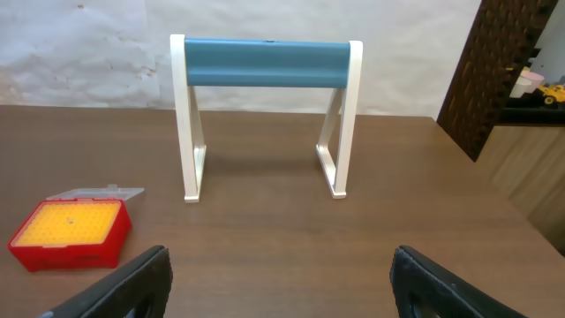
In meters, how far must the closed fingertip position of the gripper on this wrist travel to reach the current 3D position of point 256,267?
0.372

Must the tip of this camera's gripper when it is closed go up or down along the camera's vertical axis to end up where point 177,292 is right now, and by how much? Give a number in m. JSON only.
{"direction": "down", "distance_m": 0.155}

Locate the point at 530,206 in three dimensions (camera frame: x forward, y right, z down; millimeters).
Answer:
(1221, 1061, 191)

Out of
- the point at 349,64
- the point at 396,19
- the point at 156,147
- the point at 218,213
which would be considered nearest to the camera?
the point at 349,64

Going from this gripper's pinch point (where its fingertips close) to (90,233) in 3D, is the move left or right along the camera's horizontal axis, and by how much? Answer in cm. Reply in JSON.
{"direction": "left", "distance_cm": 26.9}

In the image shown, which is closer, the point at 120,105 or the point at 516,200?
the point at 120,105

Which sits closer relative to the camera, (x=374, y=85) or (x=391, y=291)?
(x=391, y=291)

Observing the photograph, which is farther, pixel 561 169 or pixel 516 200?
pixel 516 200

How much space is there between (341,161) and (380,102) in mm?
391

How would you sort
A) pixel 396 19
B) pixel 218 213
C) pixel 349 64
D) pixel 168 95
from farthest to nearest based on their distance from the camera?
pixel 168 95
pixel 396 19
pixel 218 213
pixel 349 64

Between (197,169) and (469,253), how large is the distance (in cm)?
52.1

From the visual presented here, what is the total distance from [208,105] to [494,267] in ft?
2.365

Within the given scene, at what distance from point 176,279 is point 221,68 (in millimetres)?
325

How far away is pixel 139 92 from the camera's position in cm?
76.5

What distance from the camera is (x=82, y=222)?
0.419 meters

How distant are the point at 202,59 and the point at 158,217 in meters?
0.279

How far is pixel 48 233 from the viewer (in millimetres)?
400

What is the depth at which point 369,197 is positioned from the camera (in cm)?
58.0

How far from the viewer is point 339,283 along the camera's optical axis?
17.06 inches

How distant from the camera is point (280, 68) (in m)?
0.461

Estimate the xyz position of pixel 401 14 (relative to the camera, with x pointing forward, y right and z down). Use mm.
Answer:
(702, 294, -358)

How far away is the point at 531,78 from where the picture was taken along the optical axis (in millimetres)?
977

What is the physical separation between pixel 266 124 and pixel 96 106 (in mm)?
462

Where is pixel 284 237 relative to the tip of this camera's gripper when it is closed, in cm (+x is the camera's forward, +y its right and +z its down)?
(39.3, 0.6, 9.8)

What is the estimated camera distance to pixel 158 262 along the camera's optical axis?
3.60 inches

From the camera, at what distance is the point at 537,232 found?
53.5 centimetres

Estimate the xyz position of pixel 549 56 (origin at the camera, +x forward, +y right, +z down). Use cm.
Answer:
(103.0, 96.1, -37.6)
